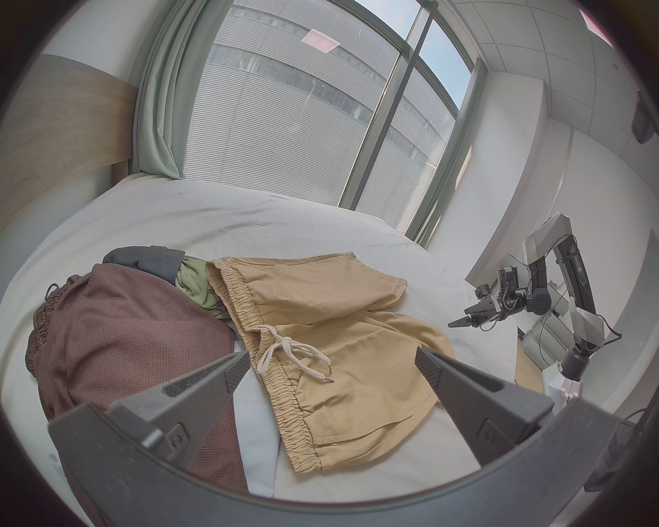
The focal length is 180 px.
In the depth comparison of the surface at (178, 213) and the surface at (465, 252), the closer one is the surface at (178, 213).
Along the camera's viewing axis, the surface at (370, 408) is 0.199m out.
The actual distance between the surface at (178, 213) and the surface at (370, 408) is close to 0.669m.
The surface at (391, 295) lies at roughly 0.440m from the camera.
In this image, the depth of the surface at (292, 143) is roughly 1.103m.
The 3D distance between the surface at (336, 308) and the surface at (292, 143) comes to 1.266m.
